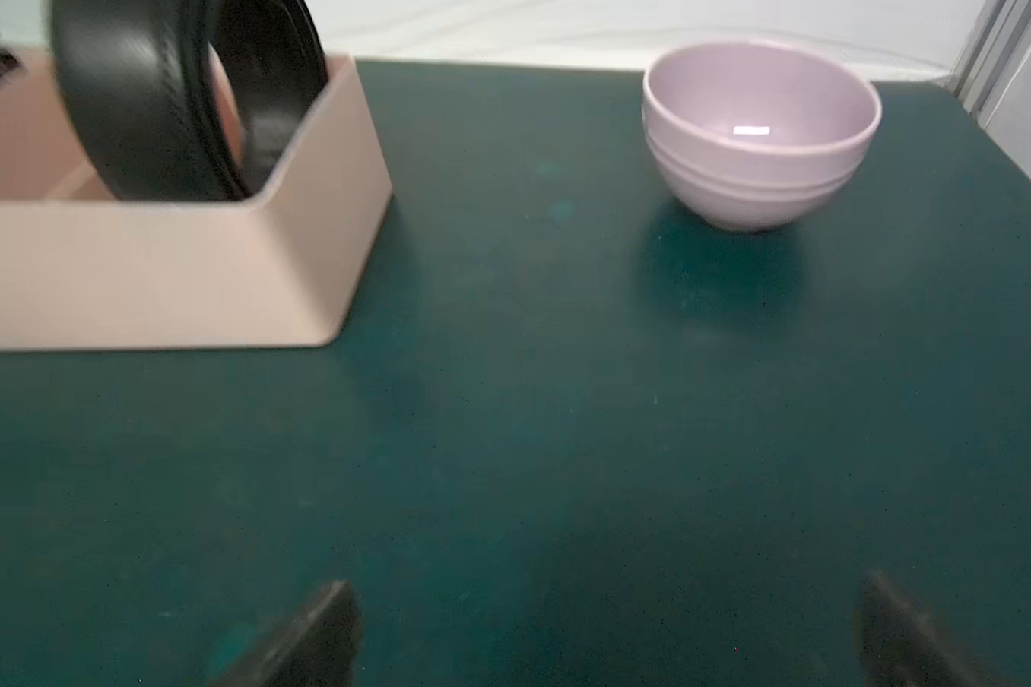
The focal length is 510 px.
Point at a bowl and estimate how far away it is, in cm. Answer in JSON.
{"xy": [759, 115], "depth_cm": 31.6}
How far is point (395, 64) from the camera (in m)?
0.43
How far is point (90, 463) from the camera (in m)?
0.19
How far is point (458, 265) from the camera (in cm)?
27.3
